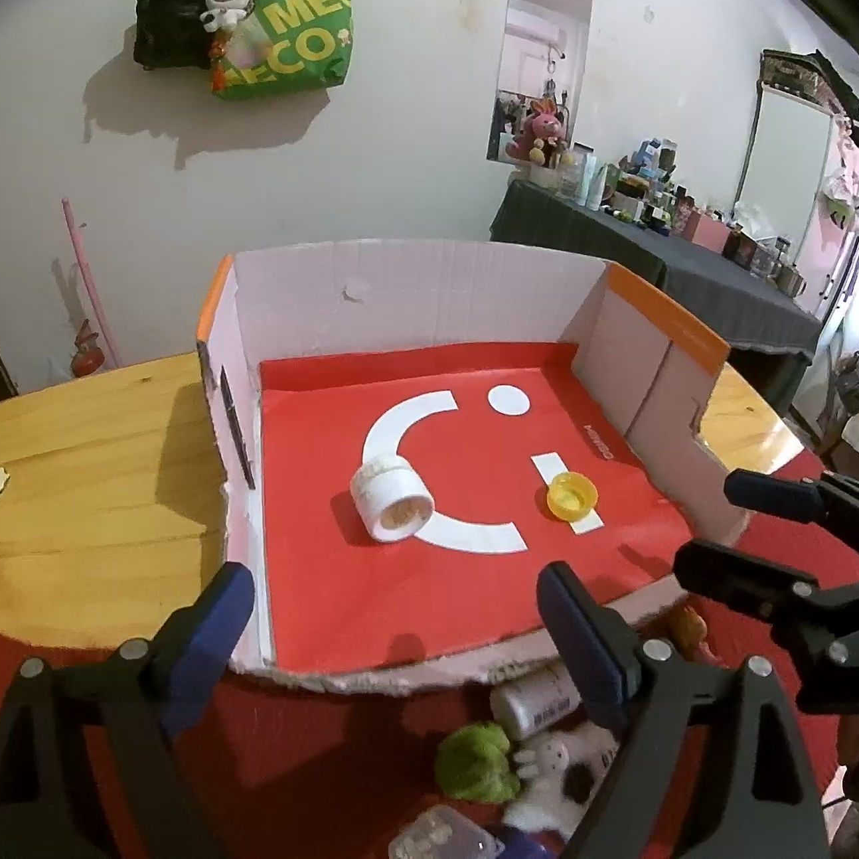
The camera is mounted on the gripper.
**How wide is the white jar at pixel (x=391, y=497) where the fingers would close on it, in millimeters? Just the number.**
36

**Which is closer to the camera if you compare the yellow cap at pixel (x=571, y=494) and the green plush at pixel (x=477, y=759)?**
green plush

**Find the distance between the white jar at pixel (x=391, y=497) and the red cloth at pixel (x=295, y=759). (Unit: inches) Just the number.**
5.3

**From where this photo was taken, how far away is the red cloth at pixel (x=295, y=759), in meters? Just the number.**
0.139

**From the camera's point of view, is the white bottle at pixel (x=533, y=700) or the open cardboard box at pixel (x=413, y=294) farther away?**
open cardboard box

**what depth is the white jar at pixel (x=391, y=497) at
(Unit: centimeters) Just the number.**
19.6

